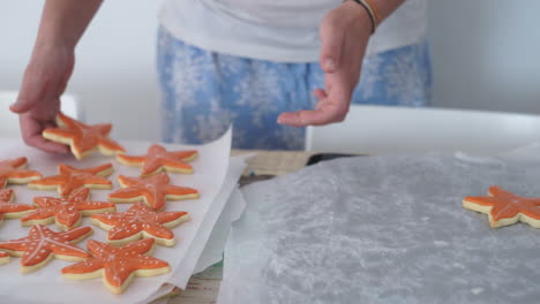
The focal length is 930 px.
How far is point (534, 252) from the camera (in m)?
0.90
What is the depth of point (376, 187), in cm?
103.0
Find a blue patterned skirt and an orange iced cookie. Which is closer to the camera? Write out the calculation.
Blue patterned skirt: pixel (268, 92), depth ≈ 129.9 cm
Orange iced cookie: pixel (118, 264), depth ≈ 86.9 cm
Comparison: 86.9 < 129.9
Closer to the camera: orange iced cookie
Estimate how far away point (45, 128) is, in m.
1.15
